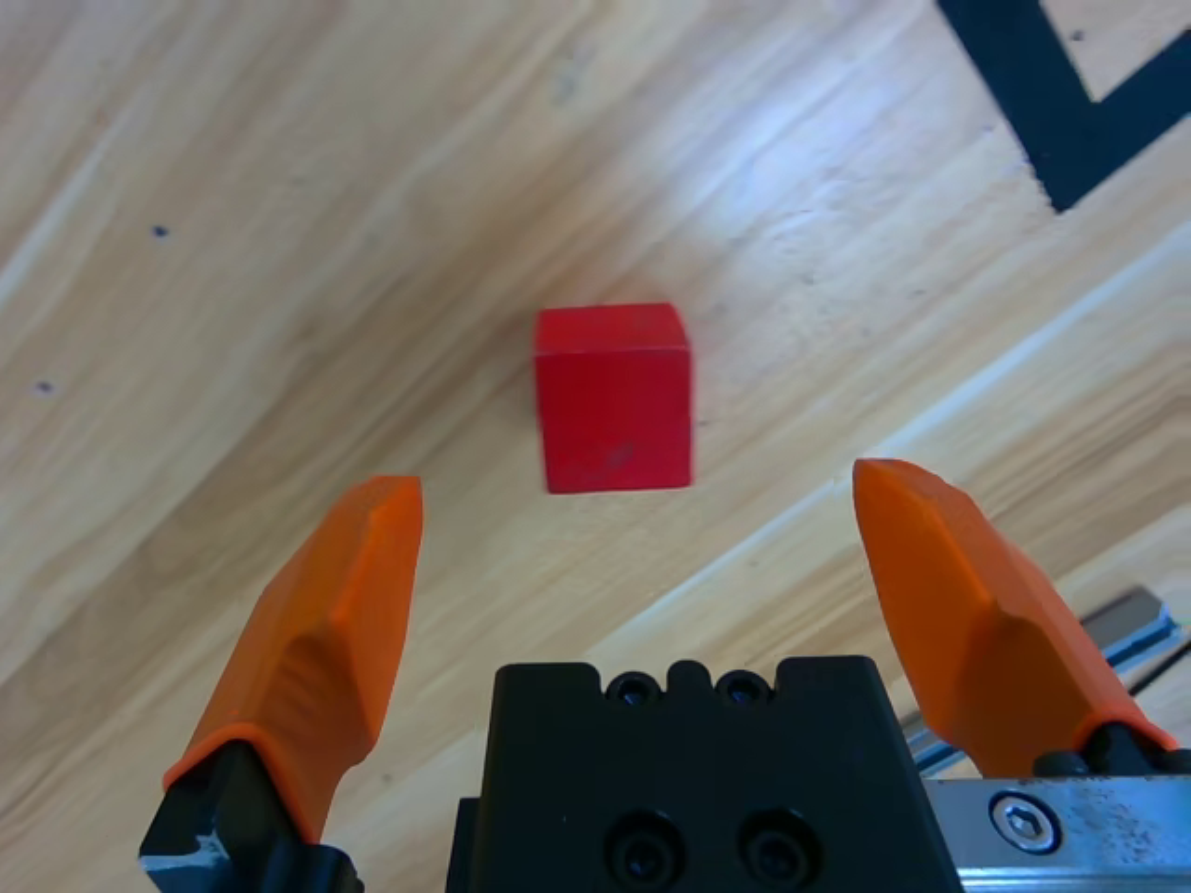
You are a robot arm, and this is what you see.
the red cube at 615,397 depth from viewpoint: 0.183 metres
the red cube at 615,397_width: 0.039 metres
